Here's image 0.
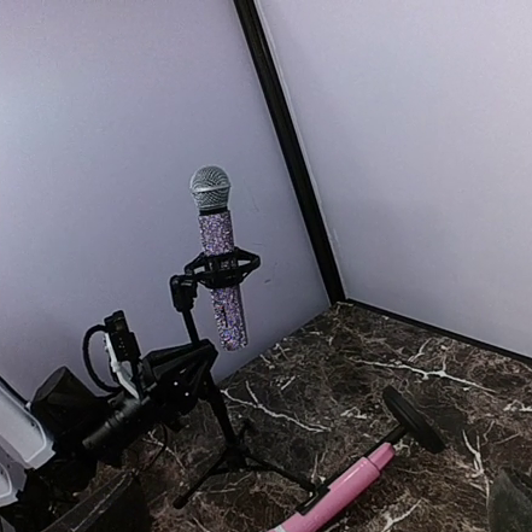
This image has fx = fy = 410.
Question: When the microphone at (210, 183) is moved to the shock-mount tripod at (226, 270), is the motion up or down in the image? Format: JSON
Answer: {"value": "down"}

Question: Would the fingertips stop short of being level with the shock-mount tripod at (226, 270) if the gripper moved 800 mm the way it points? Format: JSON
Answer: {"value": false}

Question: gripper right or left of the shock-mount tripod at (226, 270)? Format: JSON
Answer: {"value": "right"}

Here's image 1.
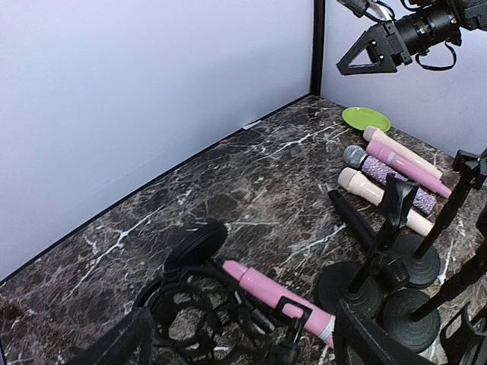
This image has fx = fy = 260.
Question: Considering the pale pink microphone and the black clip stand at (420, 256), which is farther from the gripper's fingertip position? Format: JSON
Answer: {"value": "black clip stand"}

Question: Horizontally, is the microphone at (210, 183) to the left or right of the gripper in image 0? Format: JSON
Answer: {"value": "left"}

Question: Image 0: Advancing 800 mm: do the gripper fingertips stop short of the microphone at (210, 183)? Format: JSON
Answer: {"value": false}

